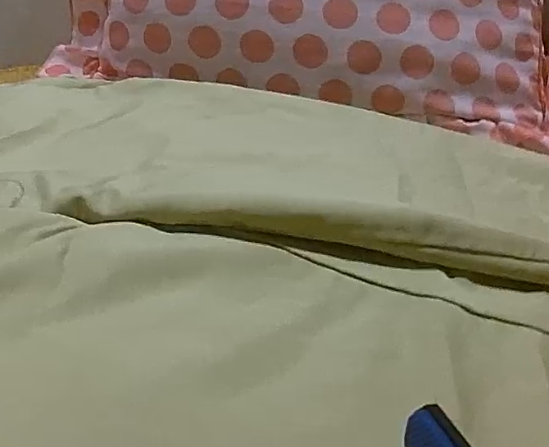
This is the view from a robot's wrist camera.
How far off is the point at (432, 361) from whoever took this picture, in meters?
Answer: It's 0.178 meters away.
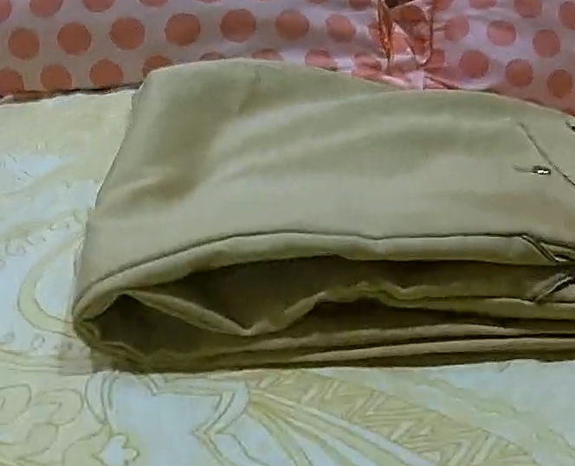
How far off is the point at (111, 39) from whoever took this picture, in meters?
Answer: It's 0.421 meters away.
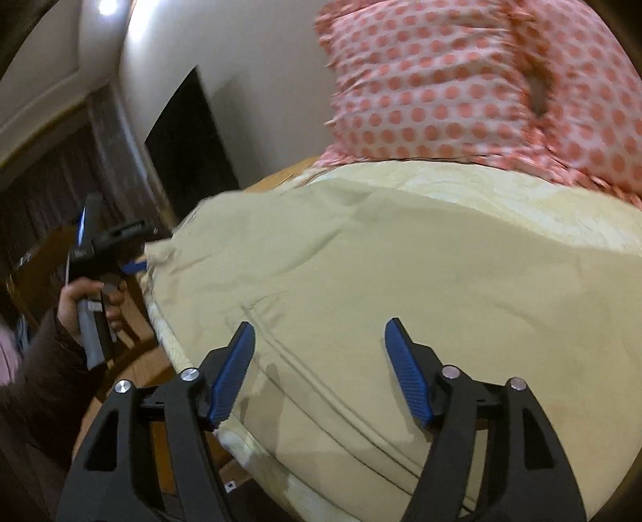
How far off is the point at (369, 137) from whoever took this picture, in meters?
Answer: It's 0.454 meters away.
